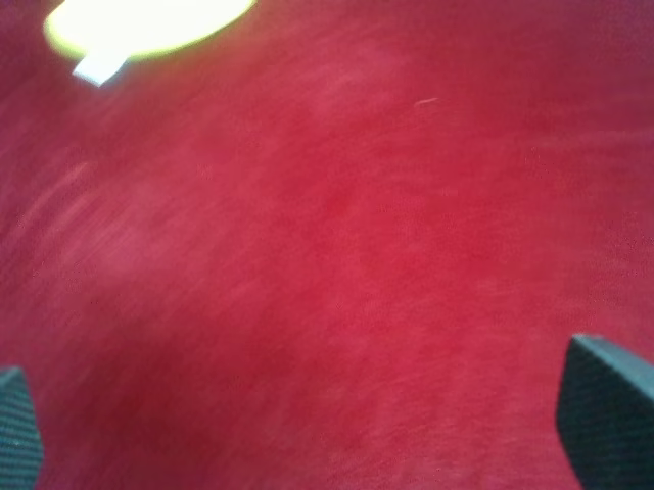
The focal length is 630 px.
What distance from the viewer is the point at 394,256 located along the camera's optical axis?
0.398 metres

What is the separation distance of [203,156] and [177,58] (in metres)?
0.093

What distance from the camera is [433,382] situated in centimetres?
36.1

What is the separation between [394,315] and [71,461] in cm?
19.9

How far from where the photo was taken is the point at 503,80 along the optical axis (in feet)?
1.510

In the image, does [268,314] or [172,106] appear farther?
[172,106]

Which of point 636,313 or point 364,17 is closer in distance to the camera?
point 636,313

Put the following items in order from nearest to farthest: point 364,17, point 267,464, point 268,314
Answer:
point 267,464
point 268,314
point 364,17

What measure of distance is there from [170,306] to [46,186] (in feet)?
0.421

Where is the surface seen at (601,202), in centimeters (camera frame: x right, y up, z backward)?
(17.5, 3.6, -41.2)

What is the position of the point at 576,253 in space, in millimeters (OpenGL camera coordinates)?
(153, 3, -396)

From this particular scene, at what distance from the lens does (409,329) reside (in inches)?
14.81

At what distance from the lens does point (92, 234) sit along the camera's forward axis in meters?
0.410

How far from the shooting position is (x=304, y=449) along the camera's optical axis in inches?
13.63

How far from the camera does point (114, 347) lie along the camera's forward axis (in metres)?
0.375

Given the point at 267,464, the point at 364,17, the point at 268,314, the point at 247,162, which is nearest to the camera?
the point at 267,464

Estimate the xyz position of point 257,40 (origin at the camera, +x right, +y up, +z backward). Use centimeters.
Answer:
(-5.8, 16.7, -48.2)

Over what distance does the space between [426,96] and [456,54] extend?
0.046 m

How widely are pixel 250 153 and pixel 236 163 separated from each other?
0.013 meters

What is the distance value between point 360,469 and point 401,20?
334 mm

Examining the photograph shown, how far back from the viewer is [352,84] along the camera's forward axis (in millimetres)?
462

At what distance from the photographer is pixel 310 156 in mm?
434

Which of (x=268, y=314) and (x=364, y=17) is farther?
(x=364, y=17)
